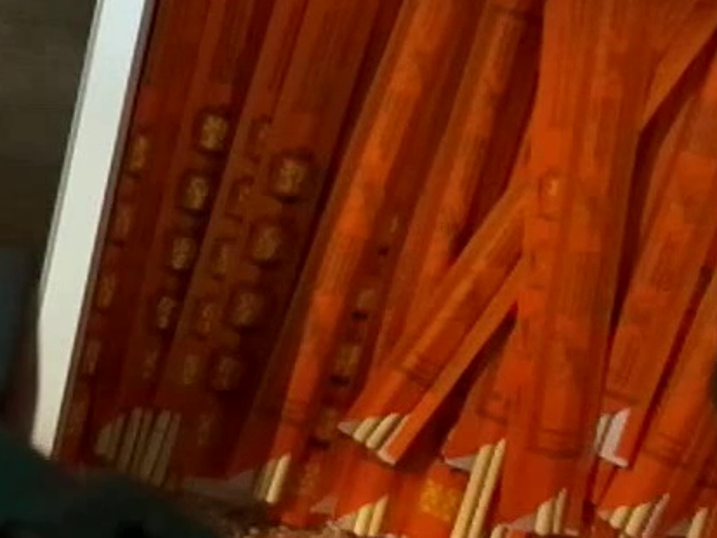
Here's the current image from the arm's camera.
### Camera-to-chopstick packs at (572, 170) range in mm?
~493mm

### distance from camera to the spot at pixel (599, 78) in mm?
~486mm

### Say the depth of the spot at pixel (422, 436). Report lengths in mm.
~526mm

### I want to know how far the spot at pixel (198, 235) is from the camera. Report lengths in mm.
~497mm

### The spot at pixel (525, 413) — depth in mm?
~513mm

### Where along the depth axis is the spot at pixel (452, 212), counting from the camera in mm?
~506mm

